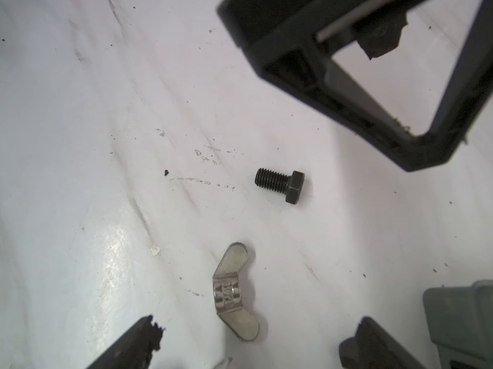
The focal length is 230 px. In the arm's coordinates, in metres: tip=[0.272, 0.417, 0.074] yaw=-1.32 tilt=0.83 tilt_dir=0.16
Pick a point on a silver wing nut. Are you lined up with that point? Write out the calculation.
Silver wing nut: pixel (235, 292)
Spot straight below the gripper: (242, 316)
Offset right in the image ≈ -0.005 m
Offset up in the image ≈ 0.014 m
Image right, in the arm's axes = (cos(yaw), sin(yaw)) = (cos(-1.32), sin(-1.32)) = (0.248, -0.969)
Image up, in the arm's axes = (-sin(yaw), cos(yaw)) = (0.969, 0.248)
Move = offset right * image right + offset up * image up = -0.005 * (0.248, -0.969) + 0.014 * (0.969, 0.248) = (0.012, 0.008) m
New position = tip + move = (0.272, 0.417) + (0.012, 0.008) = (0.284, 0.425) m
Length of the move = sqrt(0.012^2 + 0.008^2) = 0.014 m
Lined up (within 0.02 m)? 0.014 < 0.02, so yes
